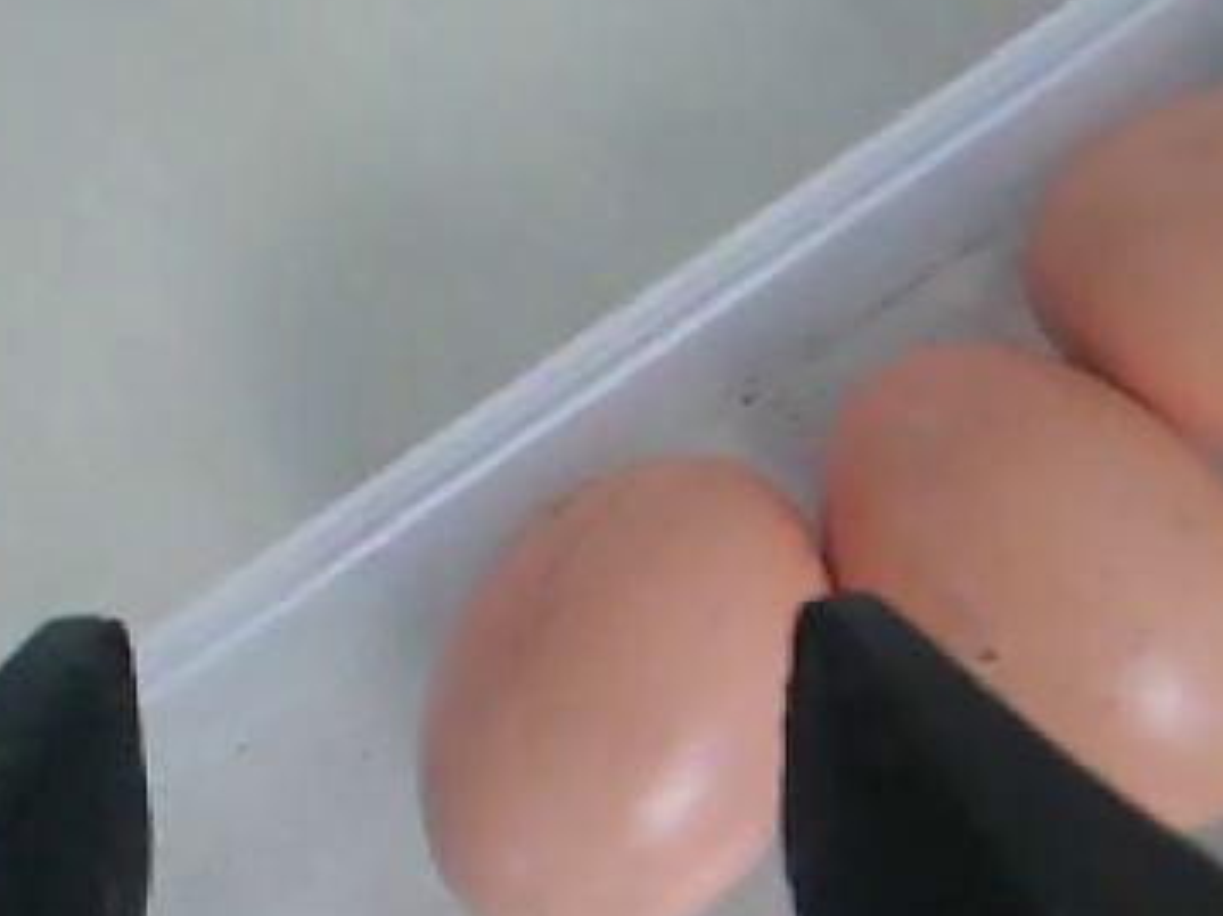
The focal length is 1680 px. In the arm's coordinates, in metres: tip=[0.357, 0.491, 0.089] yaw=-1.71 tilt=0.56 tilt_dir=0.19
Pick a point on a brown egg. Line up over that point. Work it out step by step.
Brown egg: pixel (613, 705)
Spot straight below the gripper: (555, 671)
Gap right in the image ≈ 0.006 m
Gap up in the image ≈ -0.003 m
Image right, in the arm's axes = (cos(yaw), sin(yaw)) = (cos(-1.71), sin(-1.71)) = (-0.139, -0.990)
Image up, in the arm's axes = (-sin(yaw), cos(yaw)) = (0.990, -0.139)
Move = gap right × image right + gap up × image up = 0.006 × (-0.139, -0.990) + (-0.003) × (0.990, -0.139) = (-0.004, -0.006) m
Goal = tip + move = (0.357, 0.491) + (-0.004, -0.006) = (0.353, 0.485) m
Distance to move = √((-0.004)² + (-0.006)²) = 0.007 m
Lined up before the move (within 0.02 m)? 0.007 < 0.02, so yes
